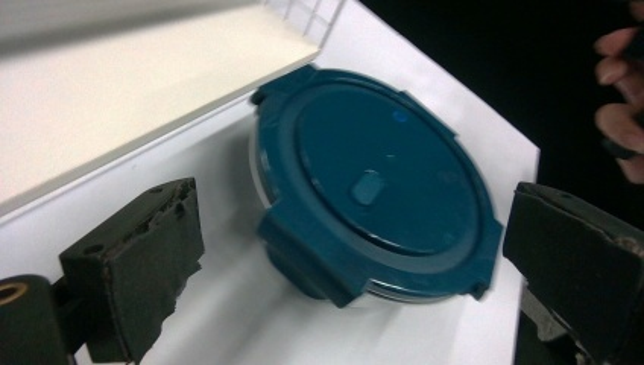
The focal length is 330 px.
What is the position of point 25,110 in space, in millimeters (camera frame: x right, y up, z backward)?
(-153, 37, -169)

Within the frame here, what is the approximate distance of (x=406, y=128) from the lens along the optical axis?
0.665 feet

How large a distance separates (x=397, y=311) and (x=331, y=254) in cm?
10.6

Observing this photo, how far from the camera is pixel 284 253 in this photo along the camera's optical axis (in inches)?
5.29

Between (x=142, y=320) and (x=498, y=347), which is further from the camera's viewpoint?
(x=498, y=347)

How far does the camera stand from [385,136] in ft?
0.622

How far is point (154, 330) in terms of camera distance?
71 mm

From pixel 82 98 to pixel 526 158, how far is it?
462mm

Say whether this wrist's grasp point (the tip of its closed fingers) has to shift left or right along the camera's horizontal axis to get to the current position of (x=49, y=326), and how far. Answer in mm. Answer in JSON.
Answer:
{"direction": "left", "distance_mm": 52}

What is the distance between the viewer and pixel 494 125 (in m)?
0.437

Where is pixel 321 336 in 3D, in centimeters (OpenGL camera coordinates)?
(-0.1, -8.5, -18.1)

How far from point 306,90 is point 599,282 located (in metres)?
0.154

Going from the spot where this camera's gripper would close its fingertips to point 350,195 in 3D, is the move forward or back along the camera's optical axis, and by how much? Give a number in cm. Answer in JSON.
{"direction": "forward", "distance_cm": 3.8}

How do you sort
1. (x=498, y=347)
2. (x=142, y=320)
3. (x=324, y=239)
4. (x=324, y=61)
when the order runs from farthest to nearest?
(x=324, y=61) > (x=498, y=347) > (x=324, y=239) > (x=142, y=320)

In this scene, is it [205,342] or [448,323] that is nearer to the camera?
[205,342]

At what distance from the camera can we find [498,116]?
0.462 m

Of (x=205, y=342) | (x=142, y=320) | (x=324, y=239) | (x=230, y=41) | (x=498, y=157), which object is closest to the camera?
(x=142, y=320)

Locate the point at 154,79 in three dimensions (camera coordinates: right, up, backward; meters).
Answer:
(-0.111, 0.068, -0.217)

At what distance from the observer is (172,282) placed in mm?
77

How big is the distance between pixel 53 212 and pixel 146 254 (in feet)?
0.436

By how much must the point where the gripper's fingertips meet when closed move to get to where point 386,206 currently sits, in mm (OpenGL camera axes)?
(21, -4, -44)

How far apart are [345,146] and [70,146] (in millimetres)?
142

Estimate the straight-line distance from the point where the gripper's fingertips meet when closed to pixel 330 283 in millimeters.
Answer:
36

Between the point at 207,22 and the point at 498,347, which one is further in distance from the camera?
the point at 207,22

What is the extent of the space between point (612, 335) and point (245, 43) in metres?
0.292

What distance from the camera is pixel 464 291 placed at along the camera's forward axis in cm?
15.1

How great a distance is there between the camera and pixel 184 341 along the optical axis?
0.501ft
